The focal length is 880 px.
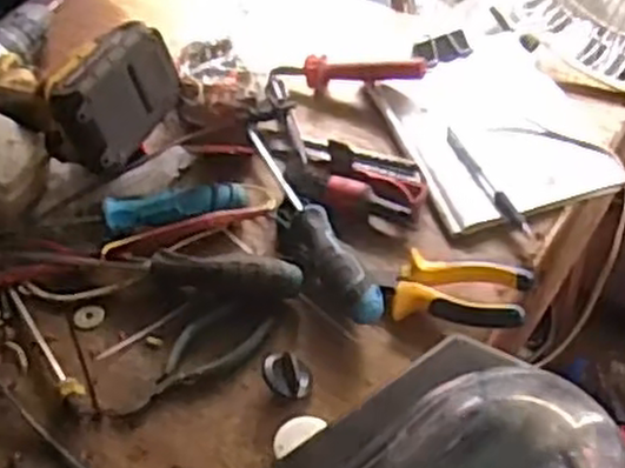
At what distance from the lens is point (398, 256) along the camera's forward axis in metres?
0.675

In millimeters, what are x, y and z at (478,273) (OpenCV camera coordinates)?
(120, 29, 630)

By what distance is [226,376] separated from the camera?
24.35 inches

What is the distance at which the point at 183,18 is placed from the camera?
36.36 inches

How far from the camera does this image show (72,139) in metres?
0.698

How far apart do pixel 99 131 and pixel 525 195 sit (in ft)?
1.093

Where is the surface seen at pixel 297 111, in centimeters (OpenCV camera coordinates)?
(-1.3, -10.9, 80.3)

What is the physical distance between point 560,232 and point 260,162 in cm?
25.3

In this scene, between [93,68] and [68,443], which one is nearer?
[68,443]

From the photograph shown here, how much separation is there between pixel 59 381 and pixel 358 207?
10.04 inches

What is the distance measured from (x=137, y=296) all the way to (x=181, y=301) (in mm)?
34

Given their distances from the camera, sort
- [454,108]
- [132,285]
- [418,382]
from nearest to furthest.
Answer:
[418,382], [132,285], [454,108]

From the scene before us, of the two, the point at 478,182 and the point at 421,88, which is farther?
the point at 421,88

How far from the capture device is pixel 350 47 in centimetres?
85.3

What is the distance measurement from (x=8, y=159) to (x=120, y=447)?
25.5 cm

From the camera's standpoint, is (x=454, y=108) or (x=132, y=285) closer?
(x=132, y=285)

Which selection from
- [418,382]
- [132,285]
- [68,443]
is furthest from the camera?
[132,285]

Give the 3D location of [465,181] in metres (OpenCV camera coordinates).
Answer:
(0.123, -0.041, 0.706)

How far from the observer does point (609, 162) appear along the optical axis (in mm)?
713

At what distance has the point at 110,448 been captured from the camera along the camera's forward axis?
0.591 meters

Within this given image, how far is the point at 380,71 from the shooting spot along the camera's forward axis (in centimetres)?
77.8

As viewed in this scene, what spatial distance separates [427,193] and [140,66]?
0.251m

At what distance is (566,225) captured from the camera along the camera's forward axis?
70.0 centimetres
